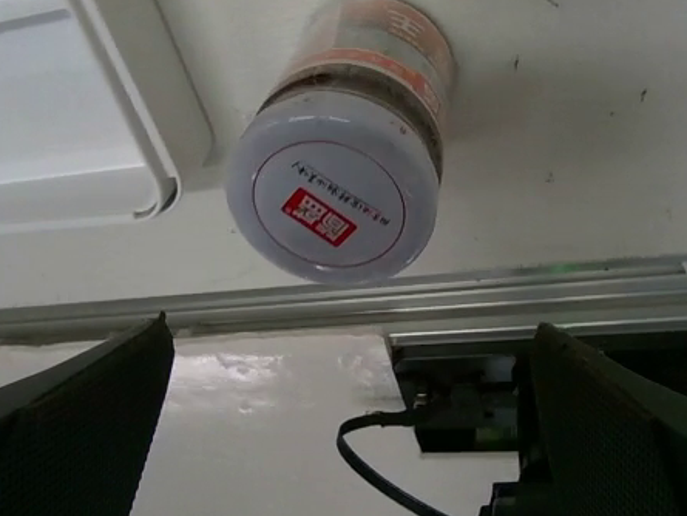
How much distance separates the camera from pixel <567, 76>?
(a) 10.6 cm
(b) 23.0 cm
b
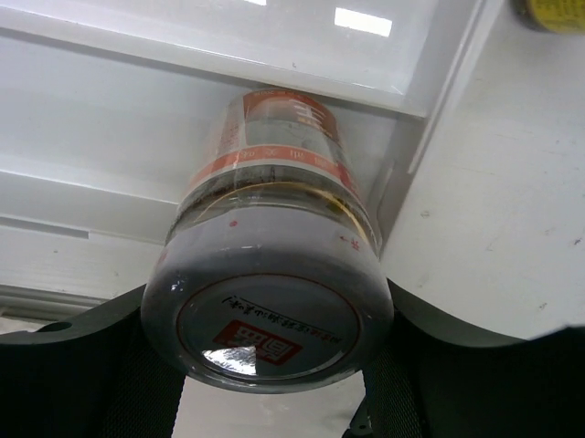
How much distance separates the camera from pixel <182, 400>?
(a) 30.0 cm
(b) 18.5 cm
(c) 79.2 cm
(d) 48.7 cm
a
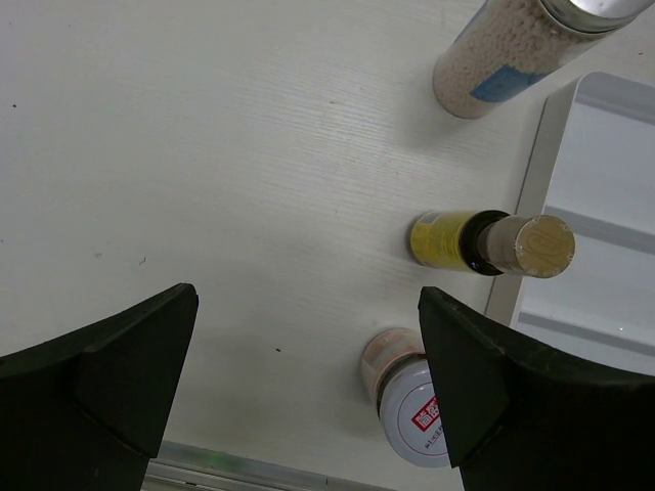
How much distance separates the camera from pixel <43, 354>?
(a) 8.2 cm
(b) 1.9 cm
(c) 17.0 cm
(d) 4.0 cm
a
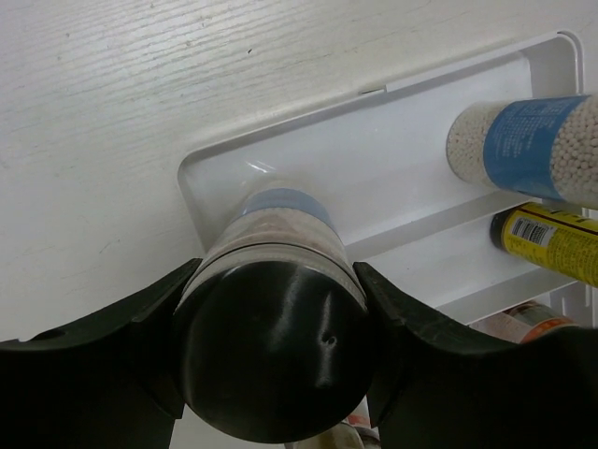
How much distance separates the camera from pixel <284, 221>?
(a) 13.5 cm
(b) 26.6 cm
a
